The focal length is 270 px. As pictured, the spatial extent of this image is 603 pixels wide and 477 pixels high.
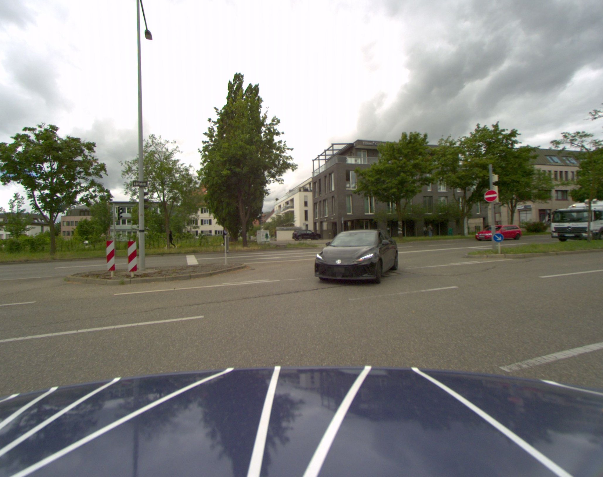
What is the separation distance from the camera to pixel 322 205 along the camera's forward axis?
4198 centimetres

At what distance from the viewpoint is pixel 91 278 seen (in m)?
8.80

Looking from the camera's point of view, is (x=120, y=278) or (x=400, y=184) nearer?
(x=120, y=278)

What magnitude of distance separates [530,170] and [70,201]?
1559 inches

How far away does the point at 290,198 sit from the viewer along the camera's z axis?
59.9 metres

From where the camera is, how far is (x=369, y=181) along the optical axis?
2424 cm

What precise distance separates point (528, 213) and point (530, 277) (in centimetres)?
5217

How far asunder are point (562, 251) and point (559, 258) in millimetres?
1276

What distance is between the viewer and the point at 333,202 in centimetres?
3862

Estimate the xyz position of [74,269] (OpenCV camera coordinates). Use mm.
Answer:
(-11159, 1518, 12153)

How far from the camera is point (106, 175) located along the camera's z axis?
17742mm

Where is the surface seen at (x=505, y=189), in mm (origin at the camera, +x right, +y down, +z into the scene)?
(21215, -5126, 30018)

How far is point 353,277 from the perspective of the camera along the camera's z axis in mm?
8699

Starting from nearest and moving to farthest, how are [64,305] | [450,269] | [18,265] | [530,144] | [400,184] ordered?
[64,305], [450,269], [18,265], [400,184], [530,144]

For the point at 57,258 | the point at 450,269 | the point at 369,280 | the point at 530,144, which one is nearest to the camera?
the point at 369,280

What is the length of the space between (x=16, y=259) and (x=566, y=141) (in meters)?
33.0

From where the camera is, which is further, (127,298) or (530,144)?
(530,144)

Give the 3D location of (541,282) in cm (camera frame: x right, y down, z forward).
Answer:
(634, 116, 778)

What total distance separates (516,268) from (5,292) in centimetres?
1692

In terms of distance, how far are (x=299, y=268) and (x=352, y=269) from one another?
3480 millimetres

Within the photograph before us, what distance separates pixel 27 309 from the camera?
5645 millimetres

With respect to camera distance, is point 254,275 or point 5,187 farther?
point 5,187

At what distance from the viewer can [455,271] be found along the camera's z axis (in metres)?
9.72
